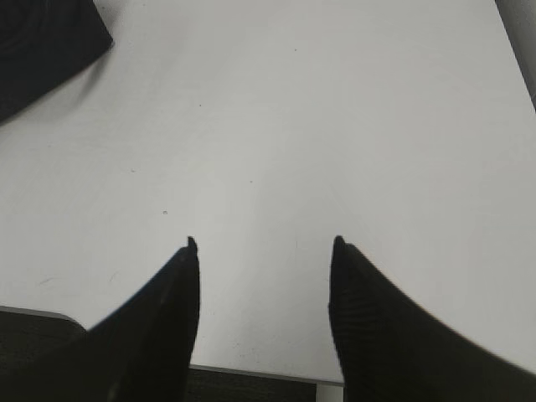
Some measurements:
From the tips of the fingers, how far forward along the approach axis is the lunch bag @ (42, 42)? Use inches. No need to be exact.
13 in.
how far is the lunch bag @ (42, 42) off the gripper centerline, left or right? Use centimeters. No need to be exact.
21 cm left or so.
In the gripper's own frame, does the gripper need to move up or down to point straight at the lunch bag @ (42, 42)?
You'd move up.
